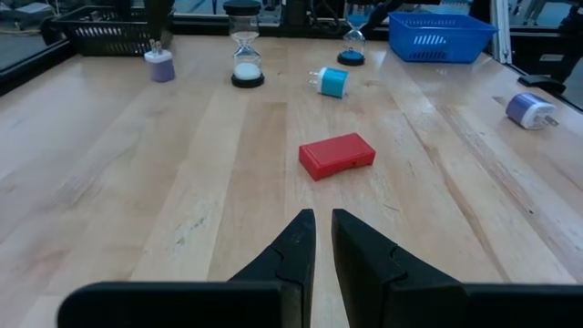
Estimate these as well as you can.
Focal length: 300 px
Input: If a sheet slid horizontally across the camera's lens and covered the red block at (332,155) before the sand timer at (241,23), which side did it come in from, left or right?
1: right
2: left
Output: 1: right
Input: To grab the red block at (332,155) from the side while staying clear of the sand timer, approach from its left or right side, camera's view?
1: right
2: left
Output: 1: right
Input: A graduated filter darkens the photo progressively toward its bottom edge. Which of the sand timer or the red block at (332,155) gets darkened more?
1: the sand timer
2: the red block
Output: 2: the red block
